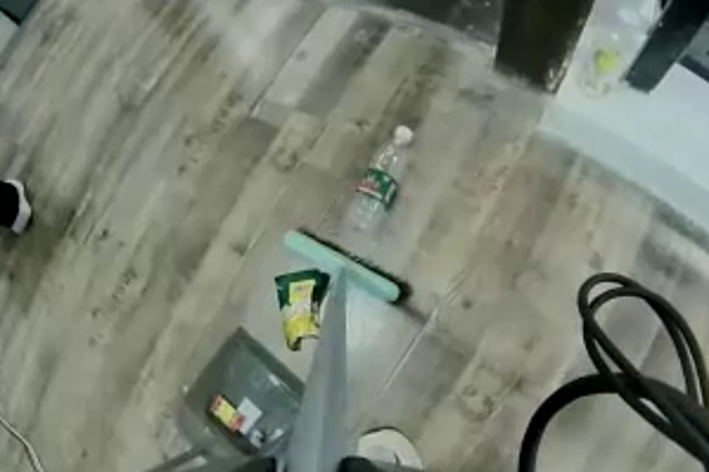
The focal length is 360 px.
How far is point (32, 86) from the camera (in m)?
1.298
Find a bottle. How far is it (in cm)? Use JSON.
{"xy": [378, 186], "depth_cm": 68.8}
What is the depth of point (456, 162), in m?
0.714
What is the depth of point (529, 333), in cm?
63.5
